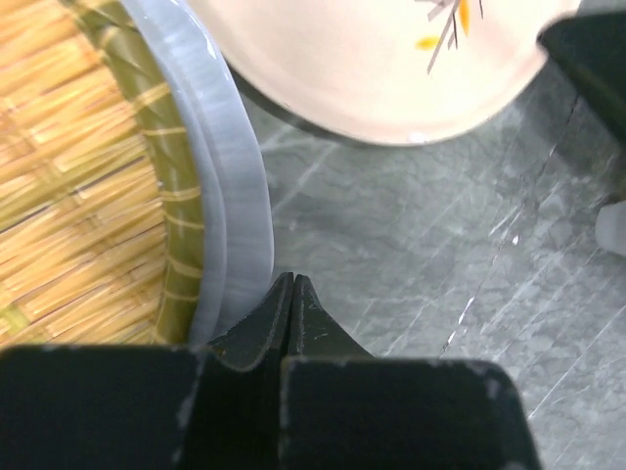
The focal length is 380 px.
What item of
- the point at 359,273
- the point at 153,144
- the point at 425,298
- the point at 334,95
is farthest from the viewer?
the point at 425,298

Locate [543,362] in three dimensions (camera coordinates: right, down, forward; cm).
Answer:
(16.7, 9.0, 27.3)

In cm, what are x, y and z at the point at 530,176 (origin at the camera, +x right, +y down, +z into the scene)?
(12.6, -3.5, 21.9)

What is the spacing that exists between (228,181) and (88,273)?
0.059 metres

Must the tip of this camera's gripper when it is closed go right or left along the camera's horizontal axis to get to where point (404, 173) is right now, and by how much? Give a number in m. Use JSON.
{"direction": "right", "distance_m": 0.050}

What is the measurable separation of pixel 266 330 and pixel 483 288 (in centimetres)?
17.7

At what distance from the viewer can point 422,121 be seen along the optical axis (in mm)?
172

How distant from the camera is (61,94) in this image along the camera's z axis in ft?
0.386

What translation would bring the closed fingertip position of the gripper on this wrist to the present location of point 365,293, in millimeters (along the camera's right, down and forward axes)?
(33, 10, 42)

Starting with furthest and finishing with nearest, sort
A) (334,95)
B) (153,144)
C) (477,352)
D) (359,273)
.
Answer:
(477,352)
(359,273)
(334,95)
(153,144)

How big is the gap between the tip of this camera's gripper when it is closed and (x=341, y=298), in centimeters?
4.4

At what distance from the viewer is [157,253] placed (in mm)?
141

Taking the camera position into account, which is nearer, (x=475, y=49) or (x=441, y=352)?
(x=475, y=49)

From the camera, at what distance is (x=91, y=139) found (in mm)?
124

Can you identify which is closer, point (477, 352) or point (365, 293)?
point (365, 293)

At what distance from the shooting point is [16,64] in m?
0.112

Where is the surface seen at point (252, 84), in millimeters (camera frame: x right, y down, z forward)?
(-22, -57, 142)

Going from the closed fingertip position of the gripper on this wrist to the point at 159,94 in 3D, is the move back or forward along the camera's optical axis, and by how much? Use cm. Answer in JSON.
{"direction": "back", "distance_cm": 2.4}

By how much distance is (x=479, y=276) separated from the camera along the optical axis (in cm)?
22.2

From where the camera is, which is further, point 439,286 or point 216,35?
point 439,286

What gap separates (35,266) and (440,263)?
181mm

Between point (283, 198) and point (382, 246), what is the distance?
5.8 centimetres

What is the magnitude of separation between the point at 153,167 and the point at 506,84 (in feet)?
0.540

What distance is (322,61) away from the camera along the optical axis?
0.495 feet

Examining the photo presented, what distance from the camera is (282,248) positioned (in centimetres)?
16.6

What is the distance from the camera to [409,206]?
189 mm

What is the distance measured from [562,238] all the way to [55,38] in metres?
0.280
